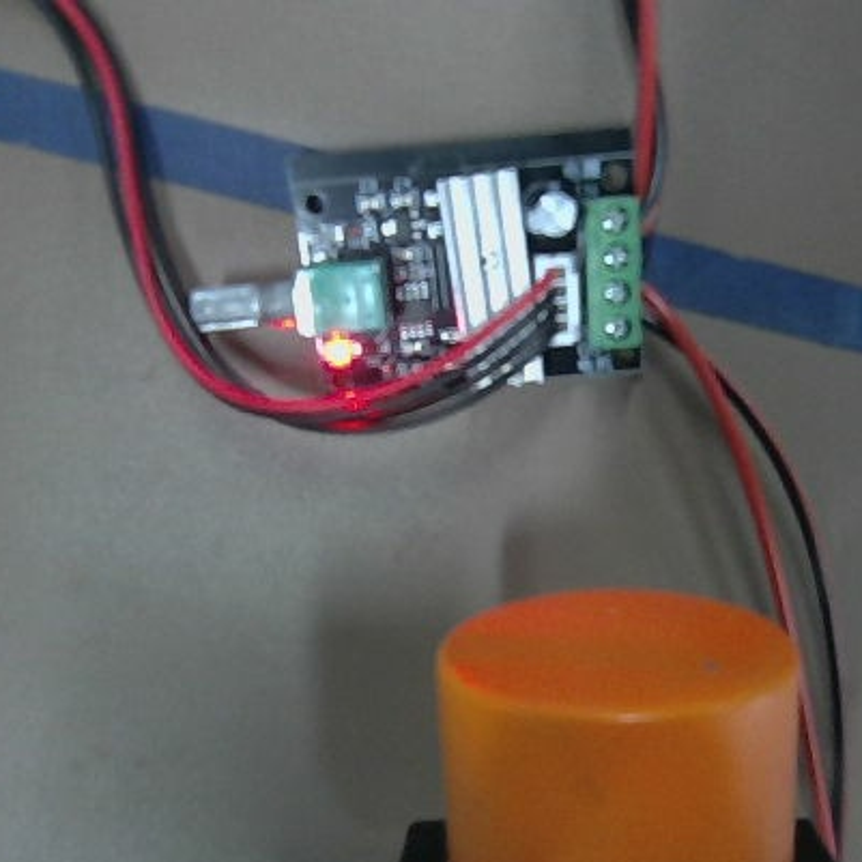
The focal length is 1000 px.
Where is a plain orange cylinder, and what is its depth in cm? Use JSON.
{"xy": [618, 721], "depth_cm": 11.5}
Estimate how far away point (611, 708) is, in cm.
11.7
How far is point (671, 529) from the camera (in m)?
0.18
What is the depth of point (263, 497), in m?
0.18
